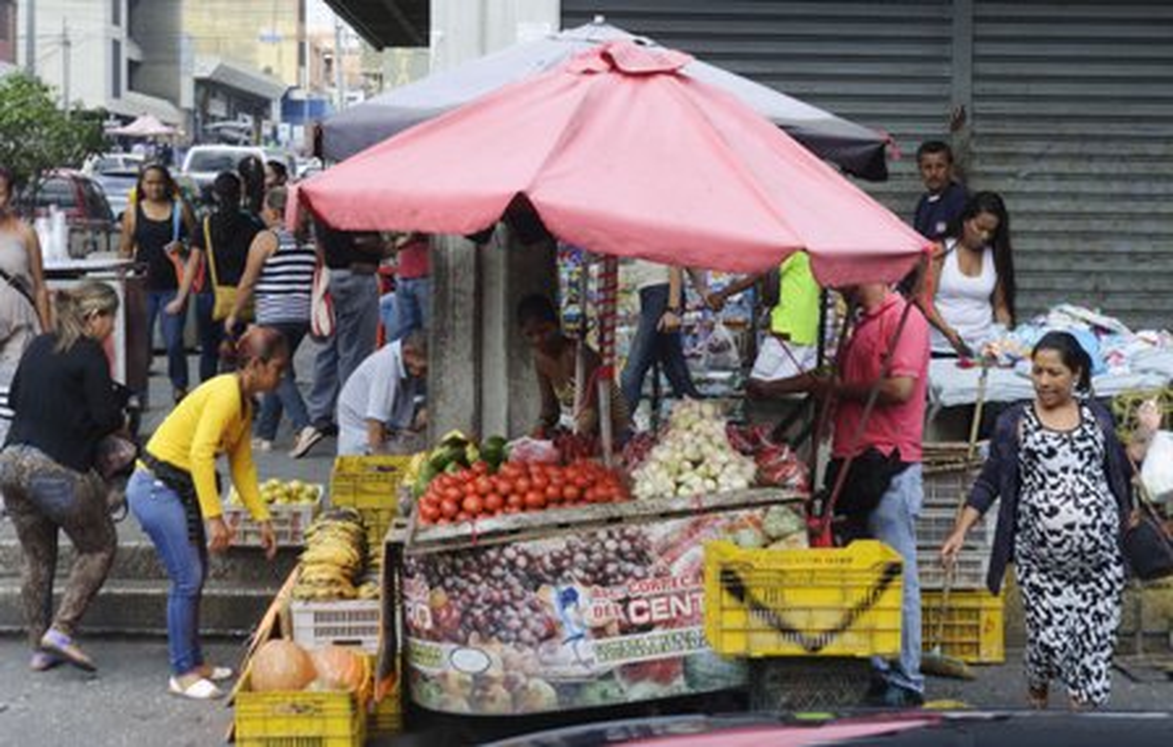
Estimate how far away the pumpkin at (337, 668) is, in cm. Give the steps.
Edge pixels: (313, 668), (371, 668)
Actual span ≈ 22.1 cm
Apparent span = 371 - 313 = 58 px
Focal length ≈ 1820 px
Distance = focal length * actual span / apparent span = 1820 * 22.1 / 58 = 693.5 cm
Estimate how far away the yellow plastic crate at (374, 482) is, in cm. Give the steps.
Edge pixels: (328, 483), (403, 482)
Actual span ≈ 36.7 cm
Apparent span = sqrt((403 - 328)^2 + (483 - 482)^2) = 75 px
Distance = focal length * actual span / apparent span = 1820 * 36.7 / 75 = 890.6 cm
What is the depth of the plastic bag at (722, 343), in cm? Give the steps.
Edge pixels: (719, 322), (719, 370)
Actual span ≈ 28.6 cm
Apparent span = 370 - 322 = 48 px
Distance = focal length * actual span / apparent span = 1820 * 28.6 / 48 = 1084.4 cm
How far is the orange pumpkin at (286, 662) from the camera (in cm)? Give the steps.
Edge pixels: (248, 669), (315, 669)
Actual span ≈ 25.2 cm
Apparent span = 315 - 248 = 67 px
Distance = focal length * actual span / apparent span = 1820 * 25.2 / 67 = 684.5 cm
